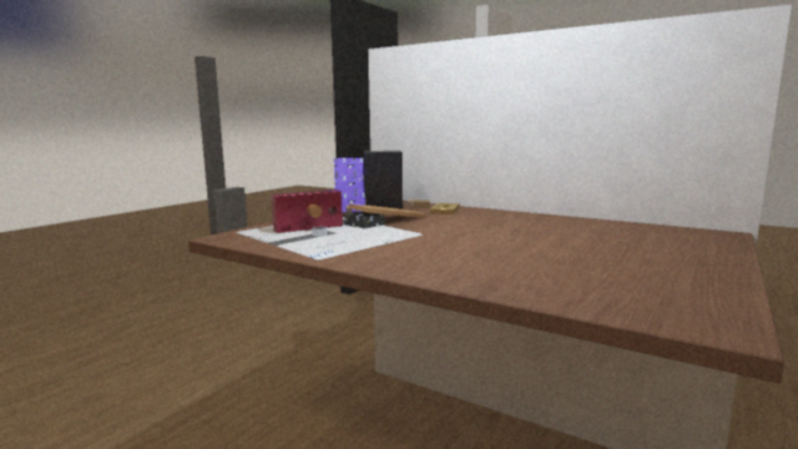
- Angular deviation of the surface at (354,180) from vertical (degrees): 22
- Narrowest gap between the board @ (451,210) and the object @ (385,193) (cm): 8.3
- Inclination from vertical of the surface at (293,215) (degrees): 0
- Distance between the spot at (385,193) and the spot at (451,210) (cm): 20.0
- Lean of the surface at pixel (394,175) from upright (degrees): 0
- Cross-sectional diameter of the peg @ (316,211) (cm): 2.9
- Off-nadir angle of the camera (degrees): 78
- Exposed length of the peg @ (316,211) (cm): 2.8
